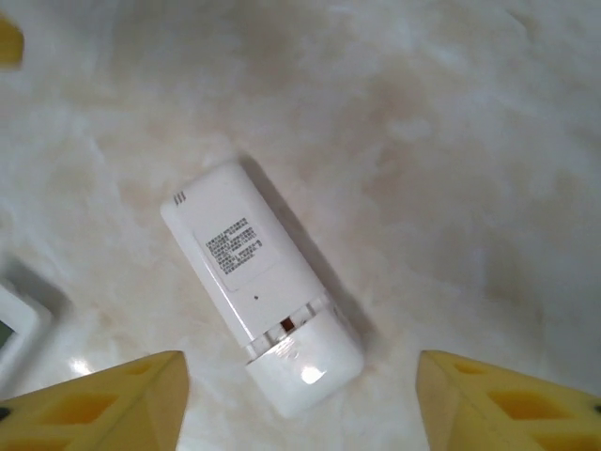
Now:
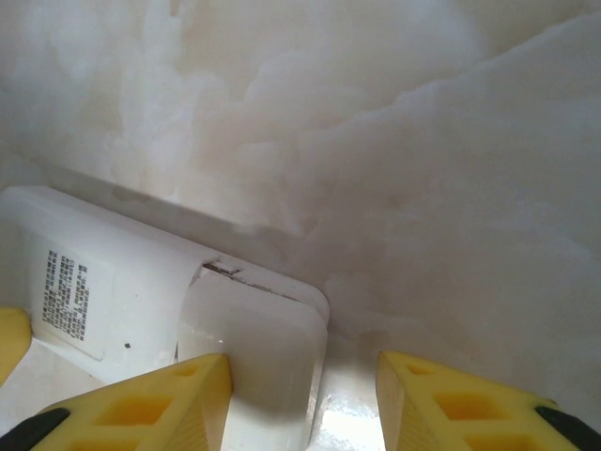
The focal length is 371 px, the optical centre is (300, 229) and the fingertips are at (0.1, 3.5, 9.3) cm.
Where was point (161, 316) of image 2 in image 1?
[291, 298]
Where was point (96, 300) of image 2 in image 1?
[254, 262]
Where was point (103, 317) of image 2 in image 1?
[252, 273]
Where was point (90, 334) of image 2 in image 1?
[235, 274]
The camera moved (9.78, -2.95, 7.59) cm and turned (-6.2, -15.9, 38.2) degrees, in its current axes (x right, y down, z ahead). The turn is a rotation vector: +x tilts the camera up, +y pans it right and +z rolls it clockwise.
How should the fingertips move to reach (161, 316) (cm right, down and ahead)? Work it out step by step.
Same point in image 1: (291, 298)
Lens distortion: small
Corrected for the turn = (291, 298) rotated by (6.2, 15.9, -38.2) degrees = (422, 218)
Disparity in x = 422 − 161 = 261 px
Pixels from centre = 422 − 300 = 122 px
Depth = (focal length × move right − pixels from centre × move ahead) / disparity = (371 × 9.78 − 122 × 7.59) / 261 = (3628.38 − 925.98) / 261 = 2702.4 / 261 = 10.4 cm
Right of the camera = (x − centre x) × depth / focal length = (161 − 300) × 10.4 / 371 = -3.9 cm
Down from the camera = (y − centre y) × depth / focal length = (316 − 229) × 10.4 / 371 = 2.4 cm
Offset = (right, down, depth) − fingertips = (-3.9, 2.4, 10.4) − (0.1, 3.5, 9.3) = (-4.0, -1.1, 1.1) cm
Between the fingers? maybe
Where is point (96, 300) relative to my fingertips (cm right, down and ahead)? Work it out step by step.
Same point in image 1: (254, 262)
Lens distortion: small
Corrected for the turn = (254, 262) rotated by (6.2, 15.9, -38.2) degrees = (368, 213)
Disparity in x = 368 − 96 = 272 px
Pixels from centre = 368 − 300 = 68 px
Depth = (focal length × move right − pixels from centre × move ahead) / disparity = (371 × 9.78 − 68 × 7.59) / 272 = (3628.38 − 516.12) / 272 = 3112.26 / 272 = 11.4 cm
Right of the camera = (x − centre x) × depth / focal length = (96 − 300) × 11.4 / 371 = -6.3 cm
Down from the camera = (y − centre y) × depth / focal length = (300 − 229) × 11.4 / 371 = 2.2 cm
Offset = (right, down, depth) − fingertips = (-6.3, 2.2, 11.4) − (0.1, 3.5, 9.3) = (-6.4, -1.3, 2.1) cm
Between the fingers? no
